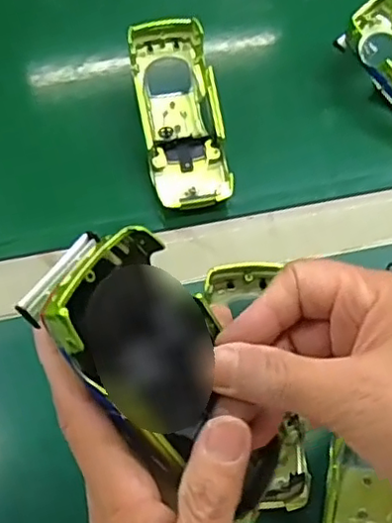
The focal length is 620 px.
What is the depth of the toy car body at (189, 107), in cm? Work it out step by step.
Edge pixels: (163, 19), (197, 208)
Actual size ≈ 13.4 cm
Size in pixels = √((197 − 163)² + (208 − 19)²) = 192 px
Distance from the camera = focal length × actual size / size in pixels = 620 × 13.4 / 192 = 43.3 cm
